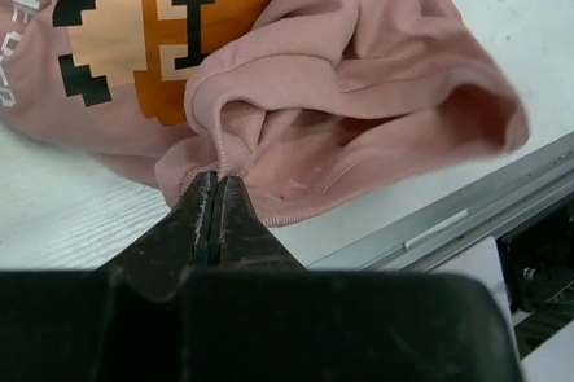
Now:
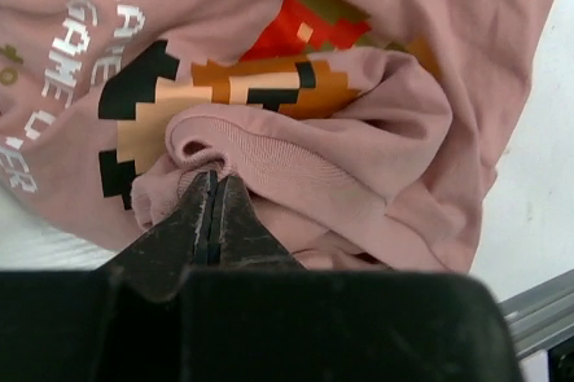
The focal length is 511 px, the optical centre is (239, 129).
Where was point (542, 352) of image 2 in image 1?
[490, 239]
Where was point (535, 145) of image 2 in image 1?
hidden
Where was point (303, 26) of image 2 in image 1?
out of view
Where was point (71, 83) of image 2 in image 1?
[35, 5]
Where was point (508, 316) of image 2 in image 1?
[455, 208]
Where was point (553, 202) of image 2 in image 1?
hidden
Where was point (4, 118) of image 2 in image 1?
out of view
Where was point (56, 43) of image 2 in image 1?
out of view
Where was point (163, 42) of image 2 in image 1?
out of view
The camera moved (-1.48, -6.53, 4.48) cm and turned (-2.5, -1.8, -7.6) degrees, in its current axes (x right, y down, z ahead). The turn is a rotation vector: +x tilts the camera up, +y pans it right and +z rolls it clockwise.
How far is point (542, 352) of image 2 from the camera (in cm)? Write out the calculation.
Match in image 1: (490, 239)
Lens distortion: small
With the camera's turn undone = (490, 239) rotated by (2.5, 1.8, 7.6) degrees = (492, 251)
Shift in y = 251 - 352 = -101 px
Pixels from centre = 251 - 129 = 122 px
Depth = (focal length * move down - pixels from centre * move ahead) / shift = (511 * (-6.53) - 122 * 4.48) / (-101) = (-3336.83 - 546.56) / (-101) = -3883.39 / (-101) = 38.4 cm
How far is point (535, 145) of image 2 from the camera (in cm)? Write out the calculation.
Match in image 1: hidden, so can't triangulate
Depth: about 36.9 cm
